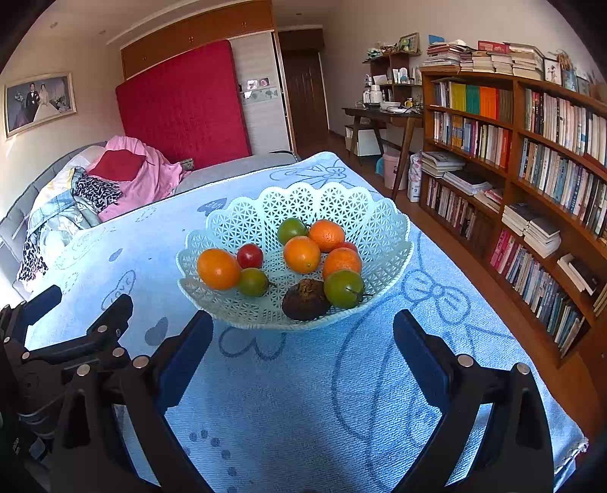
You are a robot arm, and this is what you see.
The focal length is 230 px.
Prompt: The blue towel-covered tabletop @ (304, 398) or the red tomato @ (249, 255), which one's closer?
Response: The blue towel-covered tabletop

Prompt: If I'm looking through this camera, how far away is the spot at (358, 148)?
Response: 257.5 centimeters

Prompt: Who is nearer to the camera, the small green fruit @ (252, 281) or the spot at (280, 259)?
Response: The small green fruit @ (252, 281)

Prompt: How far is the large orange fruit @ (218, 268) from where the picture was taken?
Response: 18.9 centimeters

